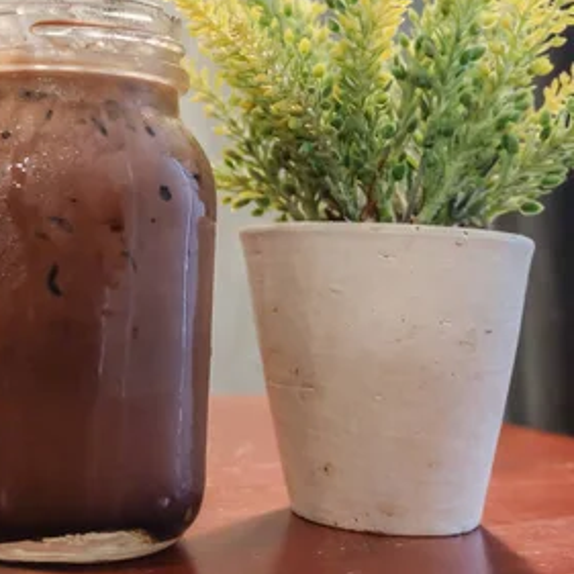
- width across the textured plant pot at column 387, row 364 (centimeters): 7.7
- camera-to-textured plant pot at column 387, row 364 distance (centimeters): 43.6
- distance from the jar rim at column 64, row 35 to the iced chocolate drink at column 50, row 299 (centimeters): 6.5
